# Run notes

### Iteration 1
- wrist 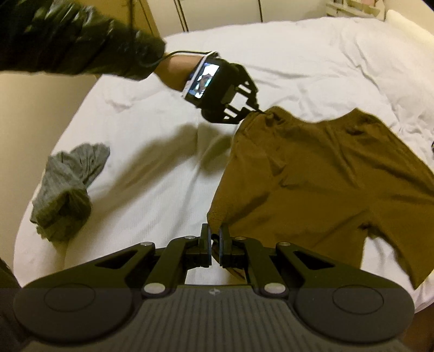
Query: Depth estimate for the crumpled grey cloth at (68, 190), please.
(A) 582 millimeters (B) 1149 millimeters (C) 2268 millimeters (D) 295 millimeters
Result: D
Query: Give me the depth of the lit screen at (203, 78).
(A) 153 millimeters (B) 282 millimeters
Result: B

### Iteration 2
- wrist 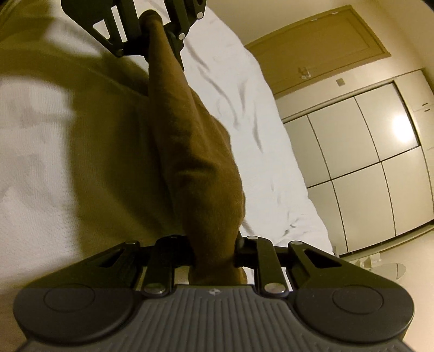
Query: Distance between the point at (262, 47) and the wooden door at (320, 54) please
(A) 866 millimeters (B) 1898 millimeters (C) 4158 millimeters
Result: A
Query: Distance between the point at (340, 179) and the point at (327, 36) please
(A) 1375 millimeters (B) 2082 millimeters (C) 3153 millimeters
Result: B

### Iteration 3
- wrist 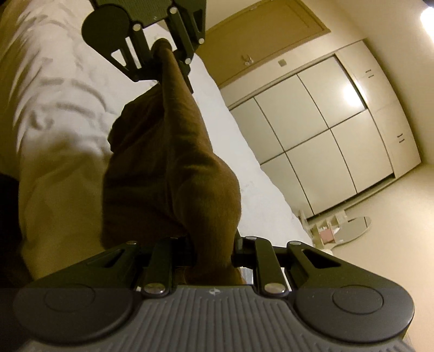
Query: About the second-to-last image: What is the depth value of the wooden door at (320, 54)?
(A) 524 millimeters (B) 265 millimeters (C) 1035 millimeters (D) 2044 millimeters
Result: D
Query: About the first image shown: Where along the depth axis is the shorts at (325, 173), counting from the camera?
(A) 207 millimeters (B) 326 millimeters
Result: B
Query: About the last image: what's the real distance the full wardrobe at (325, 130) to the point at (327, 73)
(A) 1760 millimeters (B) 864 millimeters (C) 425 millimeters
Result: B
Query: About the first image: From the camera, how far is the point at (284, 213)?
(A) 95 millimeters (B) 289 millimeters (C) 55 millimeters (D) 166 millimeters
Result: B
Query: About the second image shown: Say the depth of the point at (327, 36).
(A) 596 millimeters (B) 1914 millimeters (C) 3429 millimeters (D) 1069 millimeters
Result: B
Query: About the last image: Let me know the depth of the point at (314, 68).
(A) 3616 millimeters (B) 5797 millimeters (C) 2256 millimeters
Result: C
